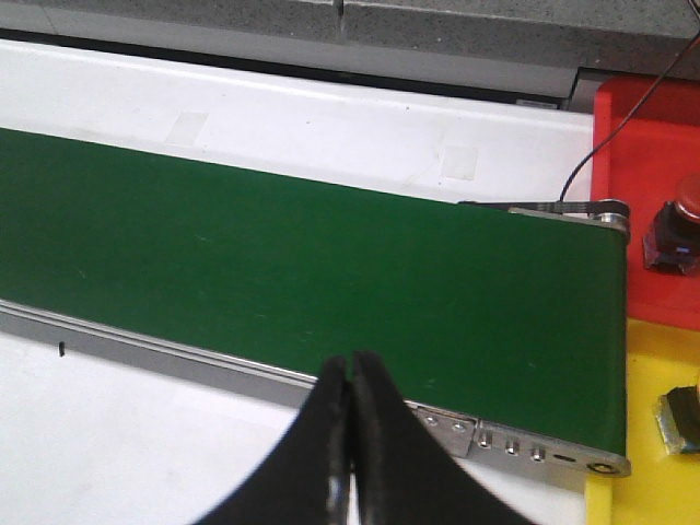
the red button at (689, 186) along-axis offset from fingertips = 25.8 cm
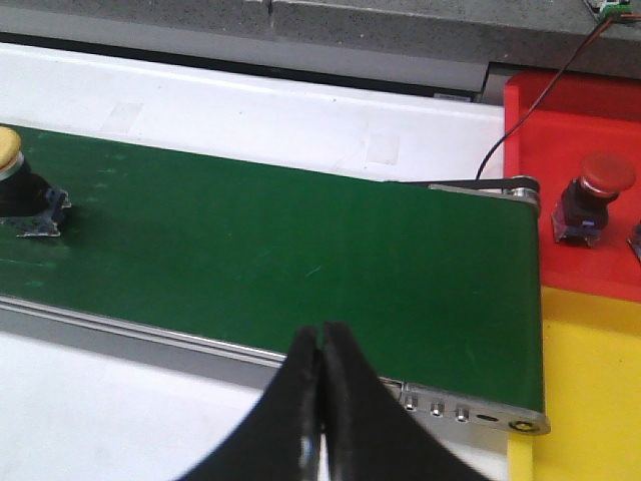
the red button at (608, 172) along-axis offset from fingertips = 25.5 cm
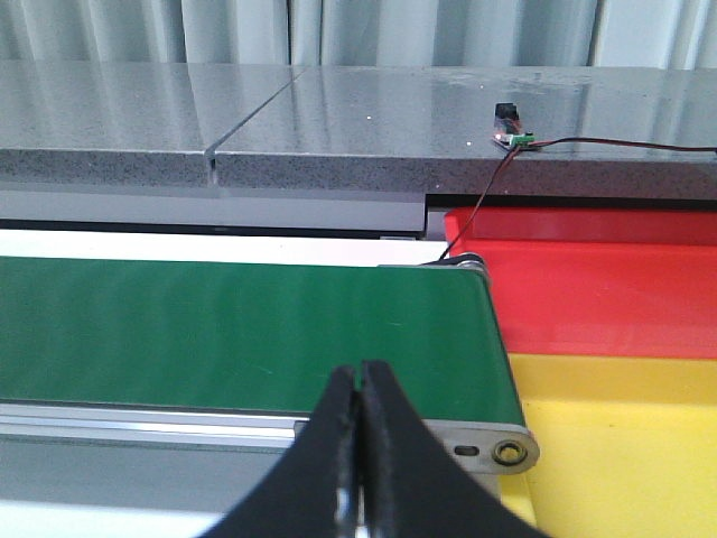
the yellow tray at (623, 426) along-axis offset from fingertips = 19.2 cm
